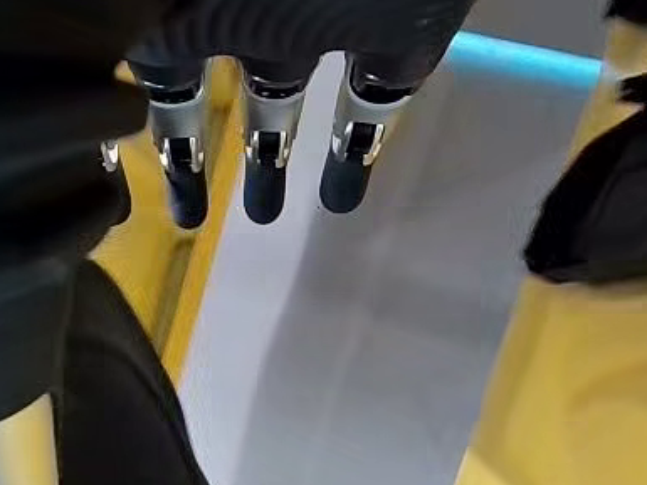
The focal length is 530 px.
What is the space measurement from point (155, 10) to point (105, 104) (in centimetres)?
1.2

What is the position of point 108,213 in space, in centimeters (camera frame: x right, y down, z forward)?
(-2.6, -0.4, 6.2)

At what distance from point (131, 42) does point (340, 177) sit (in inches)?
4.60

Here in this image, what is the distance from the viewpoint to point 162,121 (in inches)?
6.16

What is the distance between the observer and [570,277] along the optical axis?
351 mm

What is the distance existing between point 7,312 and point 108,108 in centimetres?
2.5

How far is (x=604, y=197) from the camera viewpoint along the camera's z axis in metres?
0.369

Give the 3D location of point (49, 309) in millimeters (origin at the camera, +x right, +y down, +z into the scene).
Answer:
(-31, 7, 57)

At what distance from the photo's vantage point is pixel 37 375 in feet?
0.193

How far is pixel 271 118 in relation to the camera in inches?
6.60

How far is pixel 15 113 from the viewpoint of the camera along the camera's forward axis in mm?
49

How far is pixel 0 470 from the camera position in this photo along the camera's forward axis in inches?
2.34

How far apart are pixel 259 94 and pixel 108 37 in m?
0.105

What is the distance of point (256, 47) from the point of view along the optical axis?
8.7cm

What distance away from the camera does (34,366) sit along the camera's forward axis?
0.058m

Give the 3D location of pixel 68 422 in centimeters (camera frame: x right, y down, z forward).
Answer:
(-7.1, 5.0, 13.4)
